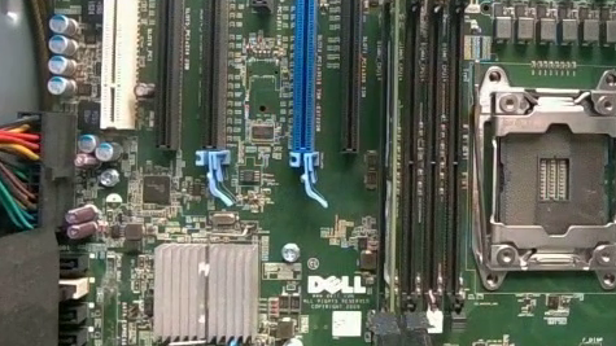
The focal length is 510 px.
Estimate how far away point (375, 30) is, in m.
0.240
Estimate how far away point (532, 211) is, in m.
0.238
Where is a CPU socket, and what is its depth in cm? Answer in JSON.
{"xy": [553, 169], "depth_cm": 24.0}
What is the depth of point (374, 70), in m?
0.239
